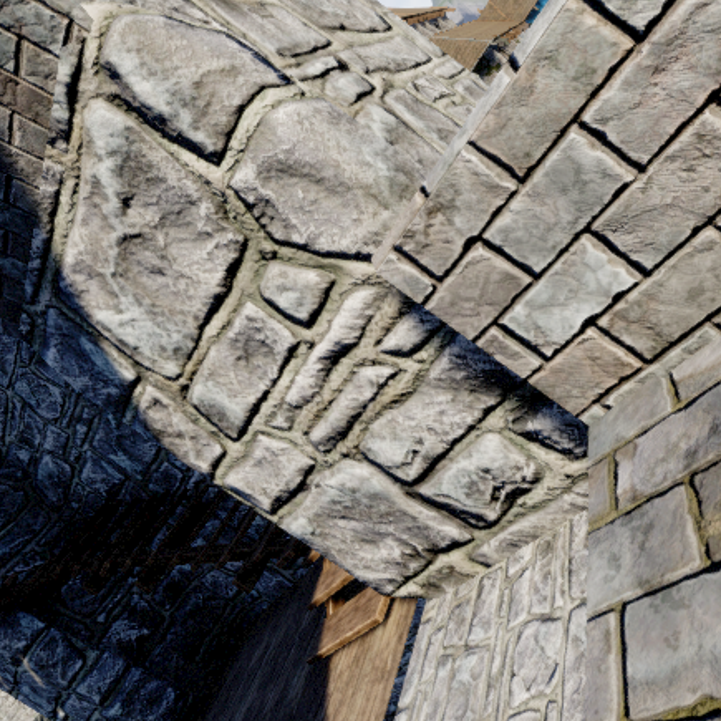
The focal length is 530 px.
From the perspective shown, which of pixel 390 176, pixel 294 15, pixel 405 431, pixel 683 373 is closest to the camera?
pixel 683 373

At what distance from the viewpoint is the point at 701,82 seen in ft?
3.96

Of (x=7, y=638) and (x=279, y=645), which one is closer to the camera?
(x=279, y=645)

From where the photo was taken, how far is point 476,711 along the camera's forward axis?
2.45 m

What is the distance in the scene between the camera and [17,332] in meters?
3.30

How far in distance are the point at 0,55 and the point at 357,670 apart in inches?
157

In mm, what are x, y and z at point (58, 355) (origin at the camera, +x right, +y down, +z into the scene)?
(-1751, -54, 3295)

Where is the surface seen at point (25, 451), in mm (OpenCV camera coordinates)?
(-4538, 1178, 7903)

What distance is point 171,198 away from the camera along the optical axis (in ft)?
7.52

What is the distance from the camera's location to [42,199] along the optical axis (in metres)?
2.58

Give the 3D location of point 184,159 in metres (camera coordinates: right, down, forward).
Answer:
(-0.71, -0.83, 2.15)

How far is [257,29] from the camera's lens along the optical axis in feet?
8.89

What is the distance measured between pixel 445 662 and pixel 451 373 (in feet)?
5.30

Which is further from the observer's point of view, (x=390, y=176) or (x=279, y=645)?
(x=279, y=645)

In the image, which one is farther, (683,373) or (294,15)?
(294,15)

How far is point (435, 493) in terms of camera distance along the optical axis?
2.82 meters

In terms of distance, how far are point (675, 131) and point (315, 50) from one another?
7.53ft

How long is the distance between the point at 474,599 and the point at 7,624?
695 cm

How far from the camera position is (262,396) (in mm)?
2857

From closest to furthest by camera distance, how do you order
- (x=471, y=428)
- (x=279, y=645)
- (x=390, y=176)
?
(x=390, y=176)
(x=471, y=428)
(x=279, y=645)

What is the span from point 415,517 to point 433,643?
75cm

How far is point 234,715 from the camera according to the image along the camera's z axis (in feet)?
20.0

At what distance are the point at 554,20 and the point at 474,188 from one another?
1.65ft
